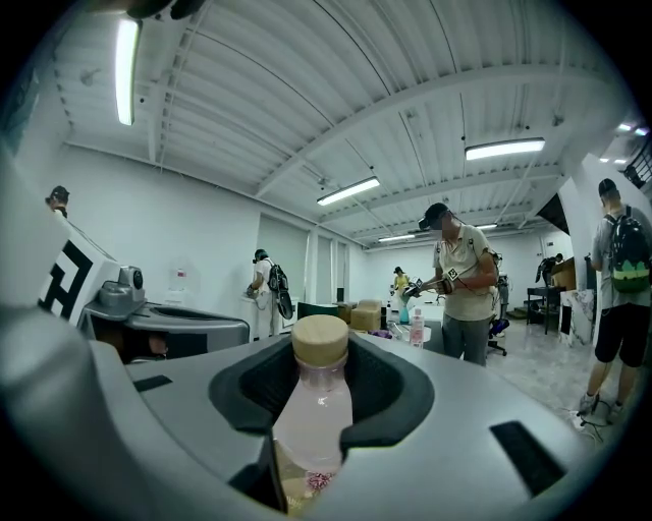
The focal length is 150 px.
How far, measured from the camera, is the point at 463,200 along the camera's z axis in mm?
2584

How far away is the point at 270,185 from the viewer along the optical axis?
7.679 feet

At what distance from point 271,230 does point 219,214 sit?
1.150 meters

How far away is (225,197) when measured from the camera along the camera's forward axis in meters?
2.411

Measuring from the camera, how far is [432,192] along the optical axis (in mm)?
2314

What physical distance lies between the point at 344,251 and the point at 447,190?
334.6 centimetres

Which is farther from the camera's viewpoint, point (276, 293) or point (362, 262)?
point (362, 262)

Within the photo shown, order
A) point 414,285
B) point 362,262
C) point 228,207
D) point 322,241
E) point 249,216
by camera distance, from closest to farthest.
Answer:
point 414,285
point 228,207
point 249,216
point 322,241
point 362,262

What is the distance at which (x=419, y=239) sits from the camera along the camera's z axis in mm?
4210

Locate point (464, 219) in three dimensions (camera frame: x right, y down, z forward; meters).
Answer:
(3.535, -0.944, 3.016)

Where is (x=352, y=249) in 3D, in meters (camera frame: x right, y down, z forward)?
(0.962, -0.225, 5.035)

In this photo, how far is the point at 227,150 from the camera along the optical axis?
170.7 centimetres

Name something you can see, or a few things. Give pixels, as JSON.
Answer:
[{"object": "round wooden cap", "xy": [319, 341]}, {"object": "clear bottle", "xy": [311, 417]}, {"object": "person", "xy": [463, 281]}]

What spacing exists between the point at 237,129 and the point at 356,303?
440.7 centimetres

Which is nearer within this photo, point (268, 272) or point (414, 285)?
point (414, 285)

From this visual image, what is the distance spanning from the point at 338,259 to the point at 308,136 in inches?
140.53

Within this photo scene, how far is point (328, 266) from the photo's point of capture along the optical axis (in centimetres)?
455.0

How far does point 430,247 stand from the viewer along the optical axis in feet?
13.231
